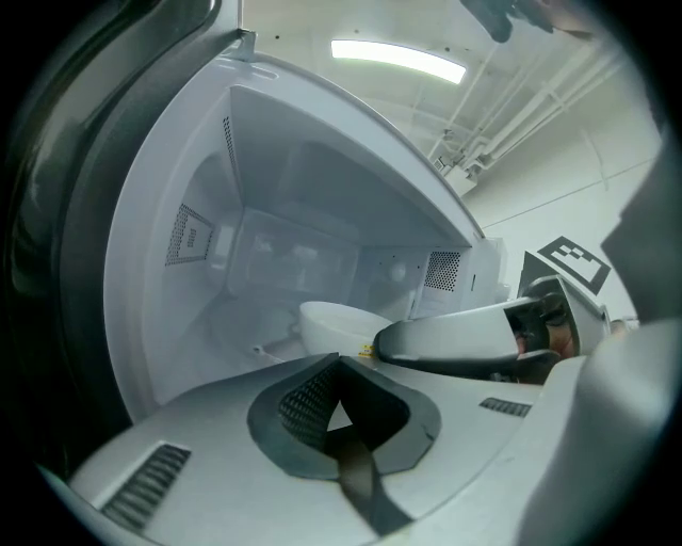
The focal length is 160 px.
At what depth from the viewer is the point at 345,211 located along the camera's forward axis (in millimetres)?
212

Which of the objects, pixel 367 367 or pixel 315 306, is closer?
pixel 367 367

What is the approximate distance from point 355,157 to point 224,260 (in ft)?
0.87

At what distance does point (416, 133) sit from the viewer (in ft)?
6.38

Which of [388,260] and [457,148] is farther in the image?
[457,148]

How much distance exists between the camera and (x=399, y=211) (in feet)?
0.52

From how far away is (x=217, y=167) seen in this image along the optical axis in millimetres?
97

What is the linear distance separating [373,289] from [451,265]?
0.16 meters

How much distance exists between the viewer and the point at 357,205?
0.588ft

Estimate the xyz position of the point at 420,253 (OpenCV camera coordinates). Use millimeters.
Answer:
(131, -32, 245)

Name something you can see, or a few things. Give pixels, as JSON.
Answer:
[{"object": "bowl", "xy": [341, 323]}]

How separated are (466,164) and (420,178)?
9.121 ft

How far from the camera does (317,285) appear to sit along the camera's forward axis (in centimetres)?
36.3

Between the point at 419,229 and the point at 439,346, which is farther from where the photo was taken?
the point at 419,229

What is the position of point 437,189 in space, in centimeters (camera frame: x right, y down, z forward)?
(8.7, -7.4, 12.1)

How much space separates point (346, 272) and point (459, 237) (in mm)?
261

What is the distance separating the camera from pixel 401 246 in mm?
280

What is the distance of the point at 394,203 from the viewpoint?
14.5cm
